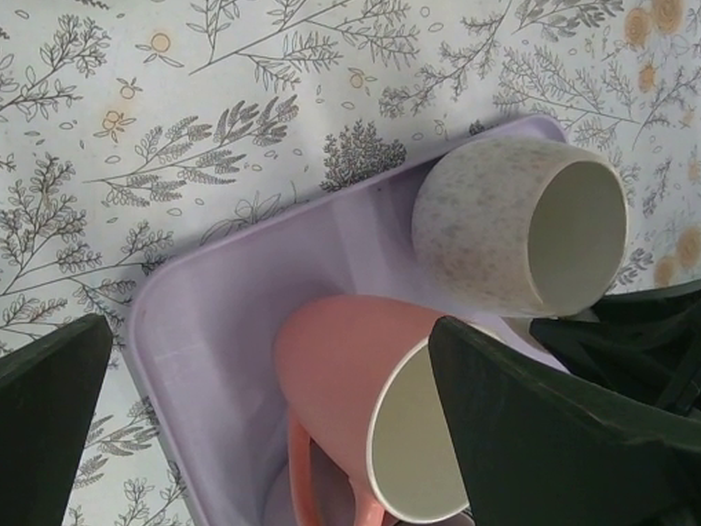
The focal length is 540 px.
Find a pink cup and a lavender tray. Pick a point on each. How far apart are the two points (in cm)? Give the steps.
Pink cup: at (353, 361), depth ≈ 21.2 cm
Lavender tray: at (210, 313), depth ≈ 26.7 cm
Difference in the image plane ≈ 6.5 cm
Depth difference = 26.7 - 21.2 = 5.5 cm
Total distance = √(difference in the image plane² + depth difference²) = √(6.5² + 5.5²) = 8.5 cm
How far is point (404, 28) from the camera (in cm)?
29.8
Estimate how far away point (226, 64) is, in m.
0.256
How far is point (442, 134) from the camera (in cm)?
32.1
